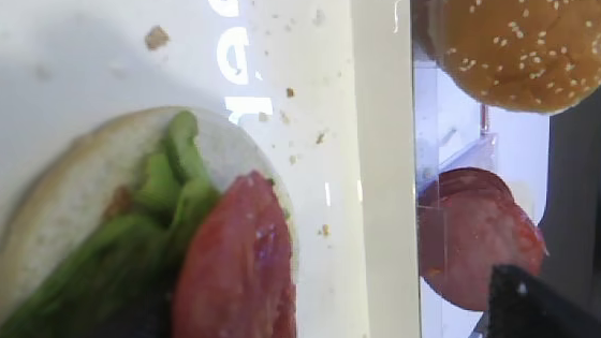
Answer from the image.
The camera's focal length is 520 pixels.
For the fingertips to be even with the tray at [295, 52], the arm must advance 9.5 centimeters.
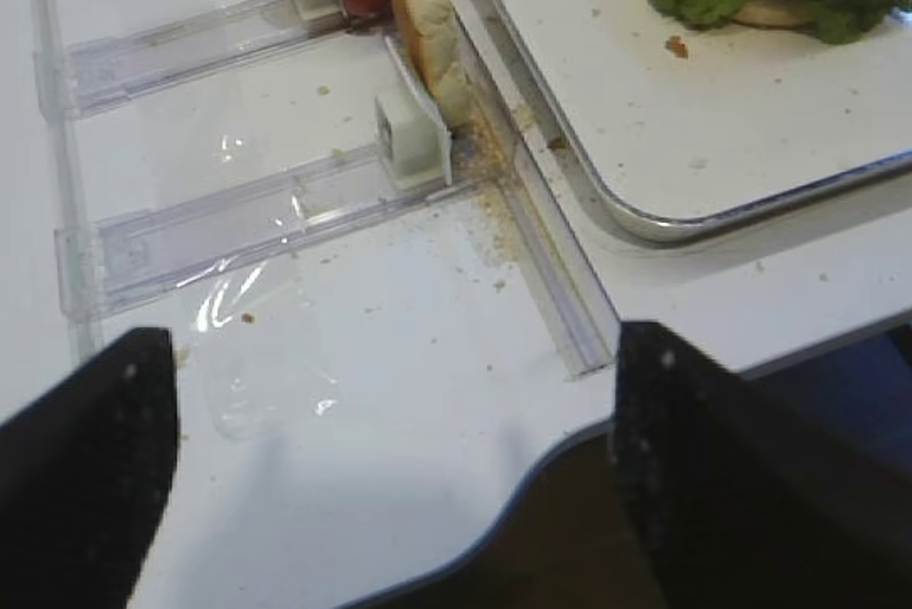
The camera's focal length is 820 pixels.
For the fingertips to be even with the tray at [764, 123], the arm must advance 21.3 centimeters.
